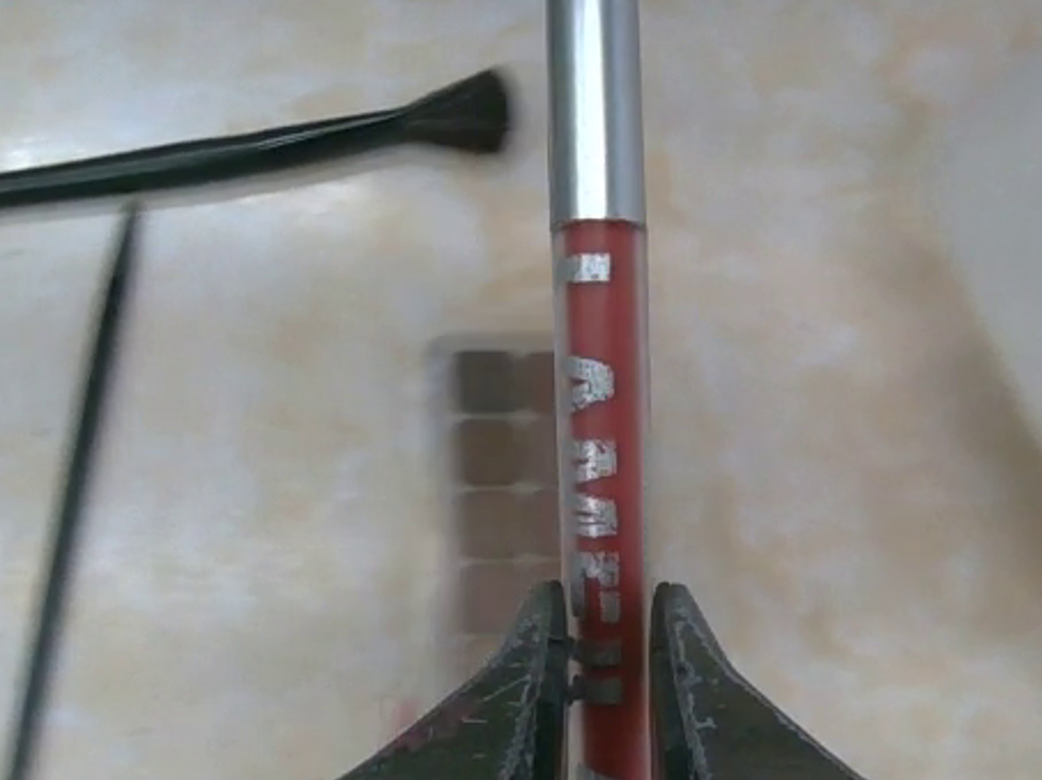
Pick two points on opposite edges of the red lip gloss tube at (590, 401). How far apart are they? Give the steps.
Physical span ≈ 1.3 cm
Opposite edges: (557, 402), (647, 400)
Span in the image = √((647 − 557)² + (402 − 400)²) = 90 px
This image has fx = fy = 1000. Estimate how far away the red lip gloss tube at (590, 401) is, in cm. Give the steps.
Depth = focal length × physical span / span in the image = 1000 × 1.3 / 90 = 14.4 cm
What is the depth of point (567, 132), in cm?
14.0
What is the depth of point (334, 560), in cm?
27.8
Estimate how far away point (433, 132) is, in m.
0.293
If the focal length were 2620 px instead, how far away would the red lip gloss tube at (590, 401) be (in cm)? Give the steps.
Depth = focal length × physical span / span in the image = 2620 × 1.3 / 90 = 37.8 cm
